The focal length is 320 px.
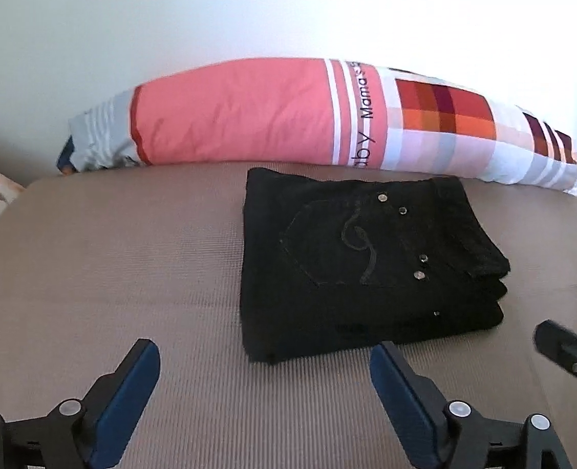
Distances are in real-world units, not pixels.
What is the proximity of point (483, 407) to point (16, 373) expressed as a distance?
42.6 centimetres

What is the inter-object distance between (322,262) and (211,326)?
117 mm

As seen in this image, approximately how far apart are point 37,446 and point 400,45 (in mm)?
588

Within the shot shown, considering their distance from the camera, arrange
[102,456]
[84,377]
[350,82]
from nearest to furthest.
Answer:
[102,456], [84,377], [350,82]

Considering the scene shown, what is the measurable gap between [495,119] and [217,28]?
0.465 metres

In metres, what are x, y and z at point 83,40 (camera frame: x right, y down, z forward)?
(-0.348, -0.354, 0.392)

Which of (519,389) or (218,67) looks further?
(218,67)

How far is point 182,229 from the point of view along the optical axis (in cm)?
35.5

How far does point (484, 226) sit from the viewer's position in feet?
1.299

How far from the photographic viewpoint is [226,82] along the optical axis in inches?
16.47

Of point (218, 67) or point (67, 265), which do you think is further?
point (218, 67)

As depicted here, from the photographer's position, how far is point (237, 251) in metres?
0.333

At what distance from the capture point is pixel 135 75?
0.450 m

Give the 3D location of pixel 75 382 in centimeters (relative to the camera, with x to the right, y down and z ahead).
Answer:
(-17.9, 12.4, 20.1)

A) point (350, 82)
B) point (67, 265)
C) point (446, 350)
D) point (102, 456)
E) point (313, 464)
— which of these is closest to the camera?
point (102, 456)

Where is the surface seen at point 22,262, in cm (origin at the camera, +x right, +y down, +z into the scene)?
(-34.0, 3.0, 29.9)

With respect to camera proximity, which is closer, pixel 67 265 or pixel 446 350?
pixel 446 350

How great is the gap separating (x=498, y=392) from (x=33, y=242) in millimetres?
565

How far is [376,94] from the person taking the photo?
409mm

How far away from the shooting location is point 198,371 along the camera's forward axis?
0.743 feet

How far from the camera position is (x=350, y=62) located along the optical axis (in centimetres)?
42.9

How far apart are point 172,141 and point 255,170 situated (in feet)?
0.511

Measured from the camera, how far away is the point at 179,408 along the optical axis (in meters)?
0.200
